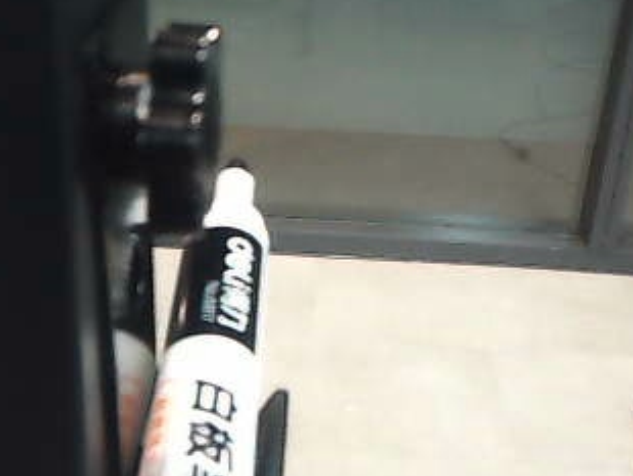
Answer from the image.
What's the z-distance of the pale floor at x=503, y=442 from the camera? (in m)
1.49 m.
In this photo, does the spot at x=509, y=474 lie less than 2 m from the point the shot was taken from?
Yes.
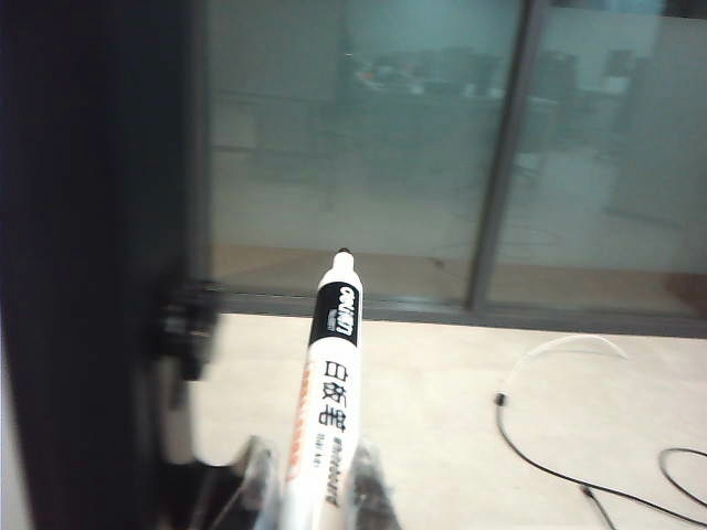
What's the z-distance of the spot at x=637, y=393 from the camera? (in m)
1.75 m.
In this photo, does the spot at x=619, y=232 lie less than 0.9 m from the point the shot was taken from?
No.
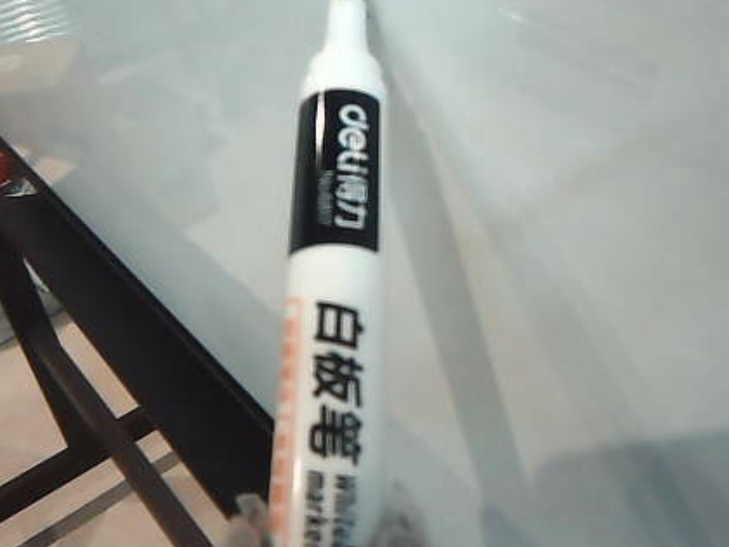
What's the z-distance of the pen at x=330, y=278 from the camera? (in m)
0.10 m.
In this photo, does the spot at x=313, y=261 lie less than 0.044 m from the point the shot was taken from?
No.
